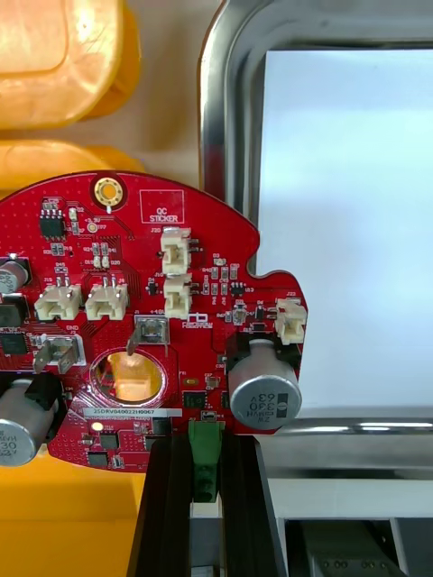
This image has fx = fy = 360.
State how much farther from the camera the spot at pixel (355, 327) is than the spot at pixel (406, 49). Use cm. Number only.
5.6
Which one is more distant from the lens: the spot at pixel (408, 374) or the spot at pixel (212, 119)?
spot at pixel (408, 374)
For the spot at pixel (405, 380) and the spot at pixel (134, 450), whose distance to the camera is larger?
spot at pixel (405, 380)
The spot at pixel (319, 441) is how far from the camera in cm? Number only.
22.9
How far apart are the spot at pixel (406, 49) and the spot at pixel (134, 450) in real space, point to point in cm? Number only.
19.2
